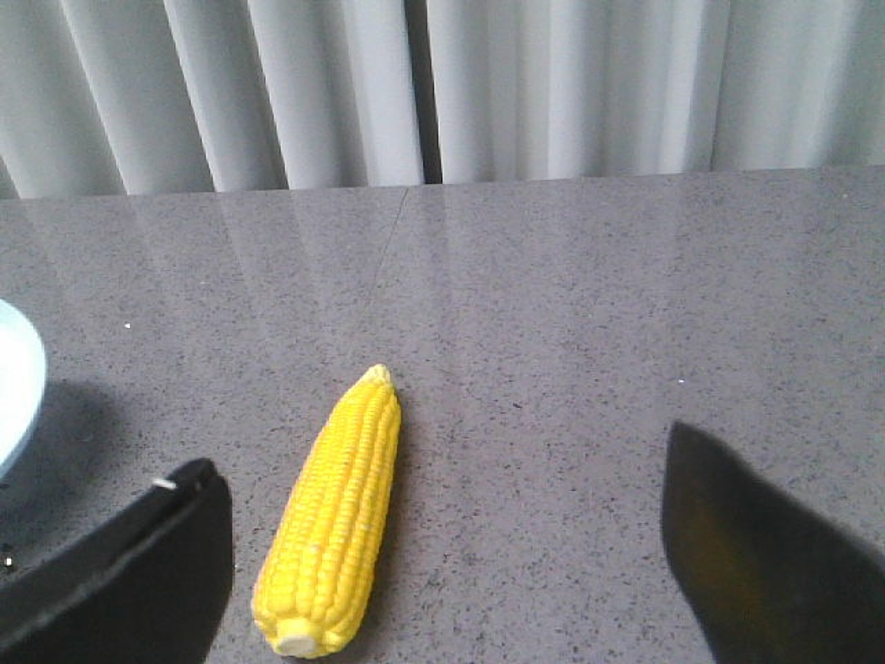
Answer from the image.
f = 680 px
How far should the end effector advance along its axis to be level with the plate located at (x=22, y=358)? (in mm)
253

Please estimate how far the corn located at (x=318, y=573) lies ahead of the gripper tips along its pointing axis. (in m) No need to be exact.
0.13

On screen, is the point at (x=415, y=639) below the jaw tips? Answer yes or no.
Yes.

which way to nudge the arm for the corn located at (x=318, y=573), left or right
left

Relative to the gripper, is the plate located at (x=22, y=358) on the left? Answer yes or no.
Yes.

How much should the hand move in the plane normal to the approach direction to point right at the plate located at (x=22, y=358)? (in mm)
left 238, down 87

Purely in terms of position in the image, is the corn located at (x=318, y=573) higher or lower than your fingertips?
Lower.

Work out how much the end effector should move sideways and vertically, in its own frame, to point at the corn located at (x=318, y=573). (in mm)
left 54, down 132

